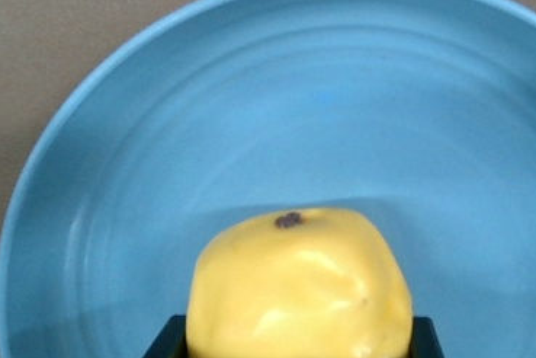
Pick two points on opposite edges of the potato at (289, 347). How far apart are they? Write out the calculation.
Actual size ≈ 5.5 cm
Edges: (186, 347), (410, 347)
Apparent size = 410 − 186 = 224 px
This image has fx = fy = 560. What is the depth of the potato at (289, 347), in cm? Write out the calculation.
Depth = focal length × actual size ÷ apparent size = 560 × 5.5 ÷ 224 = 13.8 cm
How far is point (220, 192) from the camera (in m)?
0.17
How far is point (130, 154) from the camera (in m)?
0.16
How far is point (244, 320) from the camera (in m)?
0.13
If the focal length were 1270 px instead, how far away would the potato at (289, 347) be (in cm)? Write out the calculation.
Depth = focal length × actual size ÷ apparent size = 1270 × 5.5 ÷ 224 = 31.2 cm
